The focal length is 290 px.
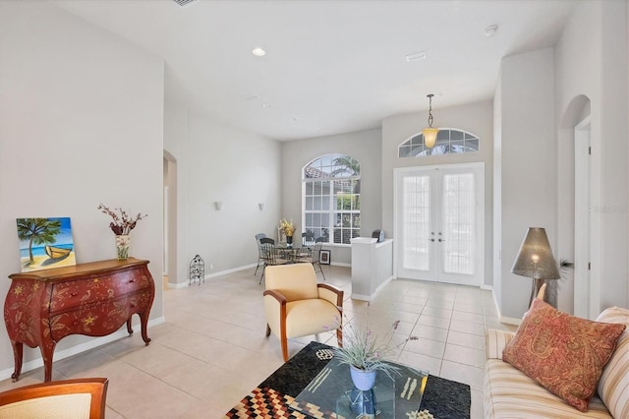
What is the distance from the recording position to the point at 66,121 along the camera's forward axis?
2.97 metres

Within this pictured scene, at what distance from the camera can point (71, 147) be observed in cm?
300

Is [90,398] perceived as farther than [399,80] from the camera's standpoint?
No

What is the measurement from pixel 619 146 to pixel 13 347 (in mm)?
5404

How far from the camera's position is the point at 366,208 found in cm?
742

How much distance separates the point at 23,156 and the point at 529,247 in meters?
4.86

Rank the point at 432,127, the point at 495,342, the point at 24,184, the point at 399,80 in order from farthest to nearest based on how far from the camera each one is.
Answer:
1. the point at 432,127
2. the point at 399,80
3. the point at 24,184
4. the point at 495,342

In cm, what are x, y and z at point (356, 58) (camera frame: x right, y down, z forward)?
(56, -202, 383)

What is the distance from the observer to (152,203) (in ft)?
12.3

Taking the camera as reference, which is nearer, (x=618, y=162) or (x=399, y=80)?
(x=618, y=162)

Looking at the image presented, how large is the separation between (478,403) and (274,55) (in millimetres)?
4255

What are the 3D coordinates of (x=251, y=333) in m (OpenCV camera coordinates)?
(-0.78, 1.52, 3.50)

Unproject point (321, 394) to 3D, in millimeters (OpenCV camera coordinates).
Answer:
(45, 1142, 1760)

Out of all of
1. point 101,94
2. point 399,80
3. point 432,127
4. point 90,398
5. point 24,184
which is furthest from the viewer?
point 432,127

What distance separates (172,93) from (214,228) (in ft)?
9.46

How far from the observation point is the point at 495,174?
475 centimetres

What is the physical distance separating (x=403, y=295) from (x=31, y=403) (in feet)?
15.6

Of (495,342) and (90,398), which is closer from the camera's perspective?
(90,398)

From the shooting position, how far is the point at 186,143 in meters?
5.80

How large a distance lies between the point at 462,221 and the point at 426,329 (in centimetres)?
285

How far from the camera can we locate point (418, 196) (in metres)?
6.06

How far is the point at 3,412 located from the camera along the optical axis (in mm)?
1193

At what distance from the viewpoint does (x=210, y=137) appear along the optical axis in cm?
638
